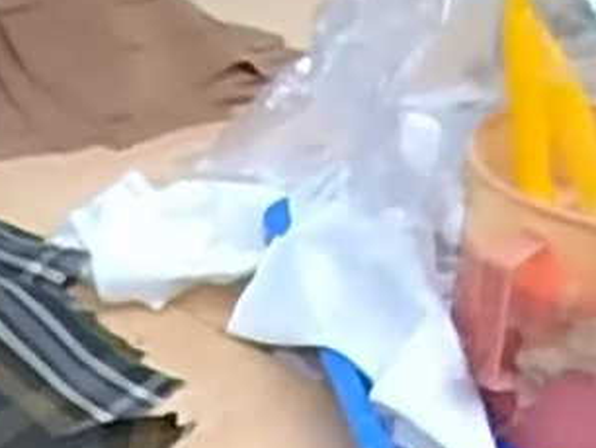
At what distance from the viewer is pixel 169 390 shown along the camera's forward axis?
636mm

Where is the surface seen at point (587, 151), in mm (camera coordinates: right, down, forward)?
(127, -33, 636)

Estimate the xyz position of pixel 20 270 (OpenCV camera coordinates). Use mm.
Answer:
(-140, 24, 686)

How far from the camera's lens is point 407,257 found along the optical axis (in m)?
0.65

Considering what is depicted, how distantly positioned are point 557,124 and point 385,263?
99 mm

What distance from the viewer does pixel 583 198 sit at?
2.125 feet

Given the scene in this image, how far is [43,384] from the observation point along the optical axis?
2.043 feet

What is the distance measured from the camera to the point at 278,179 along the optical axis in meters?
0.77

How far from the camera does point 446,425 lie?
0.59 metres

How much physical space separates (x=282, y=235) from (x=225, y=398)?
108 mm

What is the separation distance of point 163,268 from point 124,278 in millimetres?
21

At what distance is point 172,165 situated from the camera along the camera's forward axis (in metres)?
0.79

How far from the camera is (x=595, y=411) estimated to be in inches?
23.77

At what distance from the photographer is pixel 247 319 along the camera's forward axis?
0.68m

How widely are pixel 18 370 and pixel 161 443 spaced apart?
8.8 centimetres

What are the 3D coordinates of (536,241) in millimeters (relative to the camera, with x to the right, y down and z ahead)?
(92, 7, 558)
